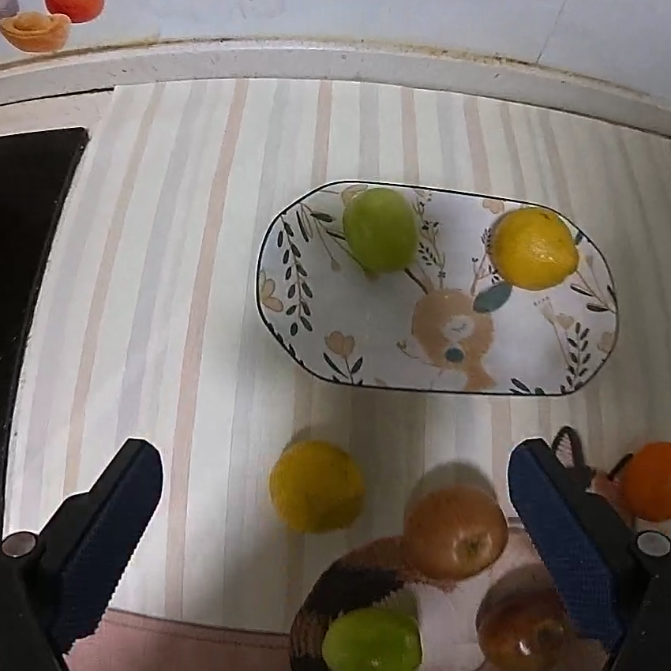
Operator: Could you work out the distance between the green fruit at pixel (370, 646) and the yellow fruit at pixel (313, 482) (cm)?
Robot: 10.7
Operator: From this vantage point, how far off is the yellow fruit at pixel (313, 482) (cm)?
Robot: 26.5
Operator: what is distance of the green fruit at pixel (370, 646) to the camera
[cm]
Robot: 23.0
